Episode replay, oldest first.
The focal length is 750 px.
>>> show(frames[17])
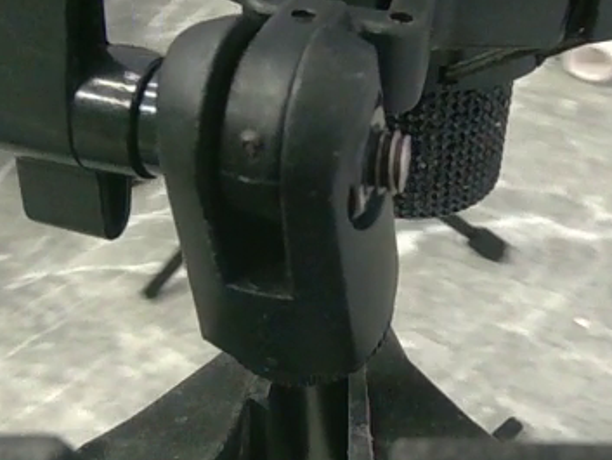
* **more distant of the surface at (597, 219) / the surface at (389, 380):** surface at (597, 219)
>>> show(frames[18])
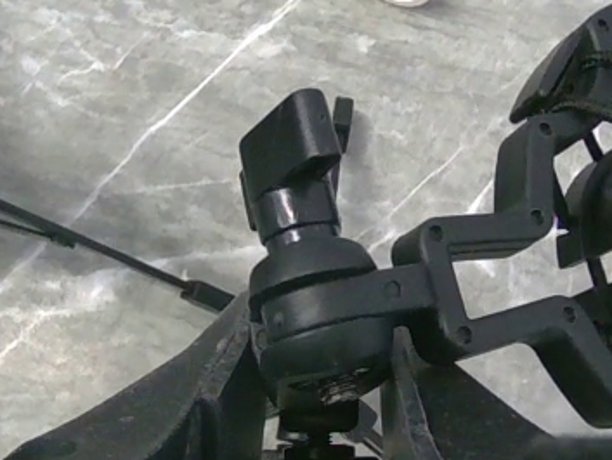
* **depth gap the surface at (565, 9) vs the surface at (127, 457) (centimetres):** 25
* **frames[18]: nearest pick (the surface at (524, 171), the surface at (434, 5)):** surface at (524, 171)
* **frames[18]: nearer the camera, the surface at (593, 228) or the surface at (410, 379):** surface at (410, 379)
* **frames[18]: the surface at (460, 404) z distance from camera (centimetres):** 9
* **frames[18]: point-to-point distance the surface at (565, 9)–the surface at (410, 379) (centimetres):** 28
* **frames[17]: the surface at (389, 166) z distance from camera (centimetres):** 8
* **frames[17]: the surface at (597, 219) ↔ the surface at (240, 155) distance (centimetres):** 38
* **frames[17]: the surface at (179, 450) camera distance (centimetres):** 8
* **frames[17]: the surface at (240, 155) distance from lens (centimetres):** 7
